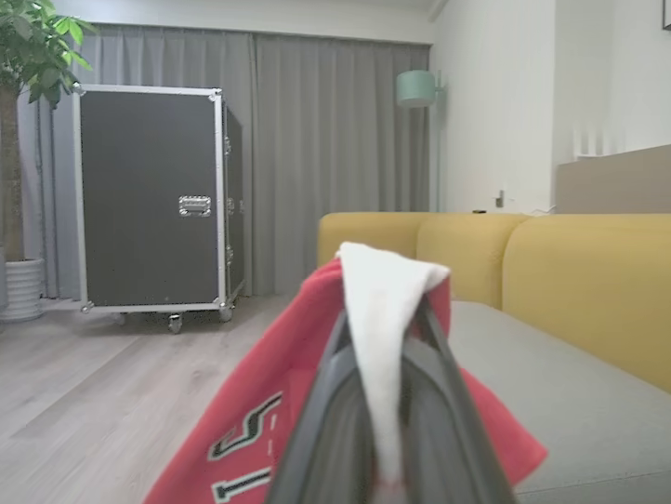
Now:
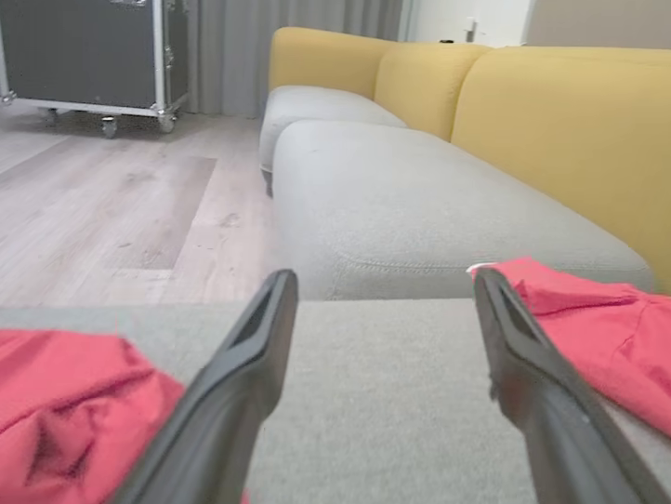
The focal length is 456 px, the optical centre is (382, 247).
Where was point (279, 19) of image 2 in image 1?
[322, 204]
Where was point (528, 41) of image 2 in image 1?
[556, 205]
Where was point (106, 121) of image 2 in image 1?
[173, 318]
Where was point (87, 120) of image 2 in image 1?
[155, 318]
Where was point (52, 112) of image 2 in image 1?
[124, 314]
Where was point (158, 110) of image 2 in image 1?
[220, 303]
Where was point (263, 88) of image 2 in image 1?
[311, 267]
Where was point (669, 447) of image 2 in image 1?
out of view
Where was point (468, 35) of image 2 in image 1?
[497, 202]
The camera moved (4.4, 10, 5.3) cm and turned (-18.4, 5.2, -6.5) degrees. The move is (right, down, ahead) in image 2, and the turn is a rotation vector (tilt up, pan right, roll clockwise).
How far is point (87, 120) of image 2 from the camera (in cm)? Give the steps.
In image 1: (155, 318)
Lens distortion: small
Without the rotation = (155, 318) rotated by (18.4, -5.2, 6.5) degrees = (99, 140)
Parallax in y = 140 - 120 = 20 px
Pixels from centre = 140 - 247 = -107 px
Depth = (focal length × move down - pixels from centre × move ahead) / parallax = (456 × 10 - (-107) × 5.3) / 20 = (4560 - (-567.1)) / 20 = 5127.1 / 20 = 256.4 cm
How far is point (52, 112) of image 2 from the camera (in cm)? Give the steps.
In image 1: (124, 314)
Lens distortion: too large to triangulate
Estimated depth ≈ 230.1 cm
